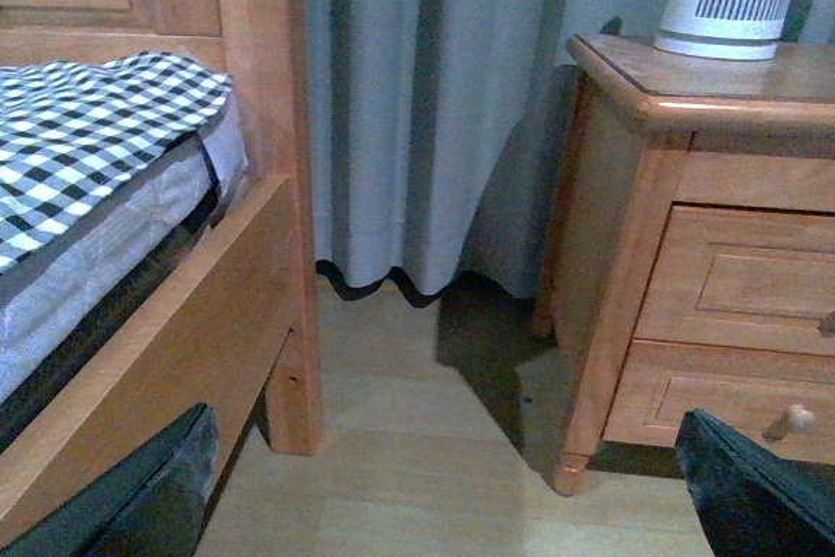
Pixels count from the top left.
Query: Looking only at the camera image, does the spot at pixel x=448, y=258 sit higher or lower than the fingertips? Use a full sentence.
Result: In the camera image, the spot at pixel x=448, y=258 appears higher than the fingertips.
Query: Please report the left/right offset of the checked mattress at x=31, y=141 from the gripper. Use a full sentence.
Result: Compared with the fingertips, the checked mattress at x=31, y=141 sits off to the side by 208 millimetres left.
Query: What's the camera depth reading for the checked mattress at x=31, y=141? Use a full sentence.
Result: From where the picture was taken, the checked mattress at x=31, y=141 is about 315 millimetres away.
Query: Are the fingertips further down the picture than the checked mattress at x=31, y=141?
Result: Yes.
